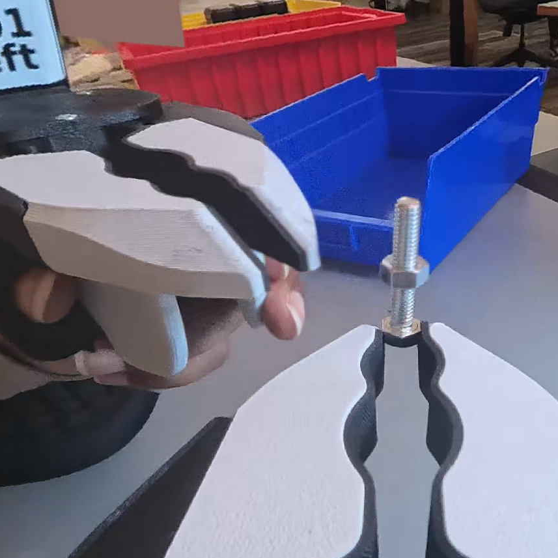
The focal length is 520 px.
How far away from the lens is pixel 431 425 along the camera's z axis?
0.097m

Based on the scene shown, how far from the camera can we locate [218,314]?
0.617 ft

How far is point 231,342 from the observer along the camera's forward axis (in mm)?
413

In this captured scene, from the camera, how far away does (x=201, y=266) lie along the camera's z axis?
11.9cm

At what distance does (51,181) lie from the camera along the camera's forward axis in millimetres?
150

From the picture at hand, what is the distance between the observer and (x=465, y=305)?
1.260ft

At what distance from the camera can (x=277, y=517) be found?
74 millimetres

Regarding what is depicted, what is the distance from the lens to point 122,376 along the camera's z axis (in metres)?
0.213

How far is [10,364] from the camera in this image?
0.299 meters
